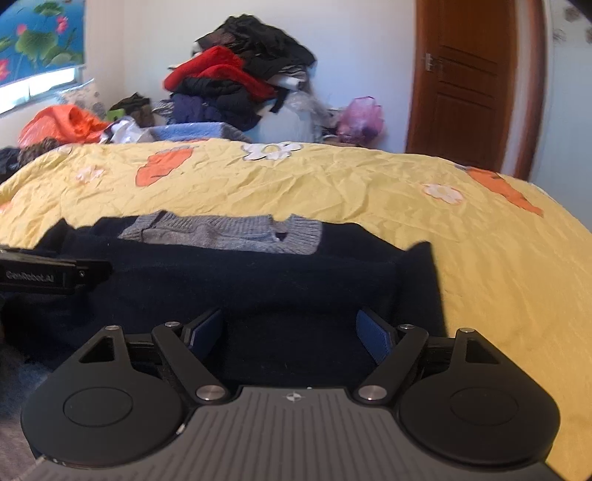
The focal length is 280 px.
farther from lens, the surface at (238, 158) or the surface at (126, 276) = surface at (238, 158)
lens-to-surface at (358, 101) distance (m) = 1.6
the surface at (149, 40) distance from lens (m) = 1.8
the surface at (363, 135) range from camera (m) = 1.7
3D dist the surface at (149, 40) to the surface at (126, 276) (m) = 2.8
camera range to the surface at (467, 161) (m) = 1.8
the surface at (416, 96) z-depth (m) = 1.7
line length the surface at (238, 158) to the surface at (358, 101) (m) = 1.5
